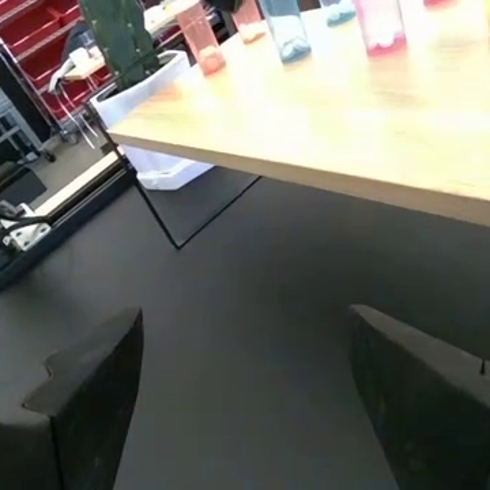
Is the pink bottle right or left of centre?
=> right
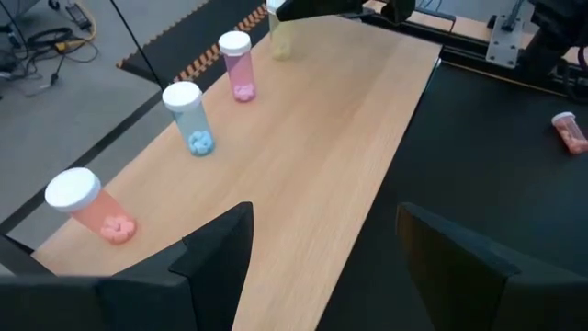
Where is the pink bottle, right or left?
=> left
